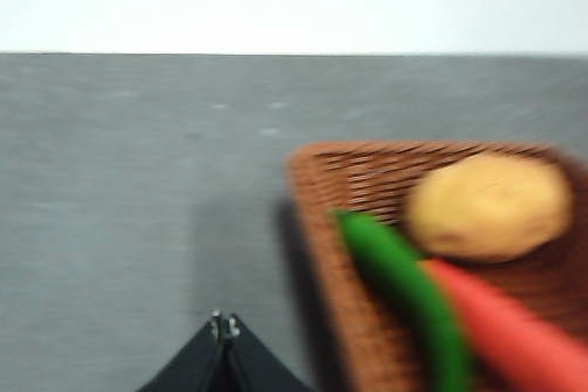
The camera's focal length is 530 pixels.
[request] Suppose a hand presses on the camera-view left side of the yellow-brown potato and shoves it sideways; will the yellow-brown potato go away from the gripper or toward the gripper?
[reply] away from the gripper
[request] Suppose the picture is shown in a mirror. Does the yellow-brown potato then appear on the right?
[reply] no
